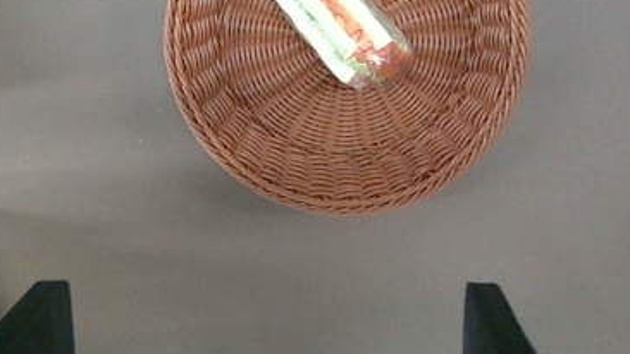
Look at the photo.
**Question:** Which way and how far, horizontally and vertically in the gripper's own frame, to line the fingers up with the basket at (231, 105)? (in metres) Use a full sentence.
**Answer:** The sideways and vertical offset from the gripper's axis to the basket at (231, 105) is 0.065 m to the left and 0.040 m down.

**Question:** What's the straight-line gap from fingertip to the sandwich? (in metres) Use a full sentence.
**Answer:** The distance separating the sandwich from the fingertips is 0.338 m.

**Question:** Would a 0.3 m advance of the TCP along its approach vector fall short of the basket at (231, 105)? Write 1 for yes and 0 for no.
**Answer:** 1

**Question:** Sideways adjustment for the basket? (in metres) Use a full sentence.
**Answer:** Centering the tool tip on the basket calls for a sideways translation of 0.065 m to the left.

